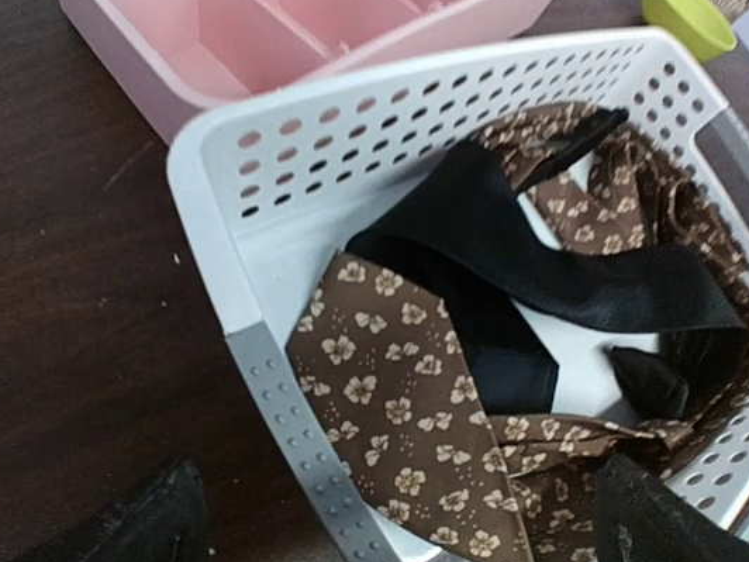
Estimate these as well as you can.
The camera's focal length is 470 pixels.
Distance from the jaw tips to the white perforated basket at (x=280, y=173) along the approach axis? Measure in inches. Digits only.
4.3
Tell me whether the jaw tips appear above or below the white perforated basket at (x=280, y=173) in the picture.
below
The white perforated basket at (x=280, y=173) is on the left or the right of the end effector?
left
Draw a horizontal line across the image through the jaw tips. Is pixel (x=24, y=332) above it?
yes
